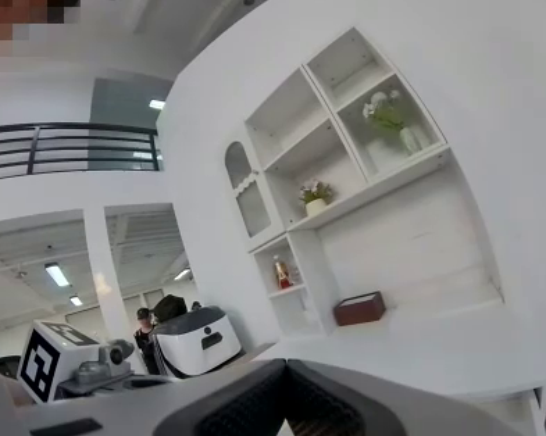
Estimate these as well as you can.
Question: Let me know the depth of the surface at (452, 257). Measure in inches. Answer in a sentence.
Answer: Measured from the camera, the surface at (452, 257) is 26.1 in away.

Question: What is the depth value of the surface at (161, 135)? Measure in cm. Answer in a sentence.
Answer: The surface at (161, 135) sits 265.7 cm from the camera.

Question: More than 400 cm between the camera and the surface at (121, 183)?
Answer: no

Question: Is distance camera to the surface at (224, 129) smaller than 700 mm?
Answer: no

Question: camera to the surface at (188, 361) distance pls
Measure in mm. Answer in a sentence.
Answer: Along the camera's viewing axis, the surface at (188, 361) is 1119 mm out.

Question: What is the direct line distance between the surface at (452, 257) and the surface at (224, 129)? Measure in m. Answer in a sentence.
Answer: The distance of the surface at (452, 257) from the surface at (224, 129) is about 1.675 m.

